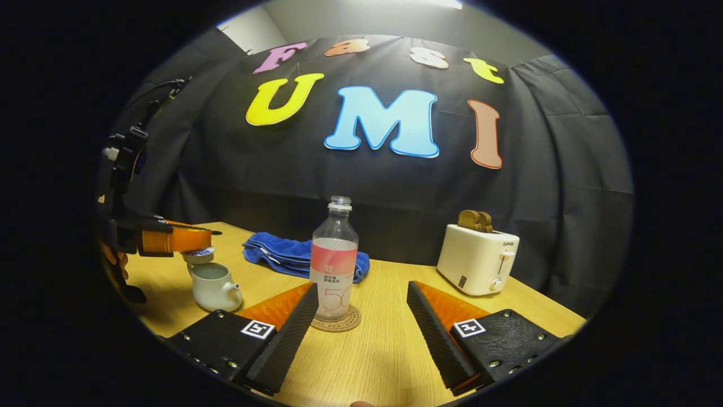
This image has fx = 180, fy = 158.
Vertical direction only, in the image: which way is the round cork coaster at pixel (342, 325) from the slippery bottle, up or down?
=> down
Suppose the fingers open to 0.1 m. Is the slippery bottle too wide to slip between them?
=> no
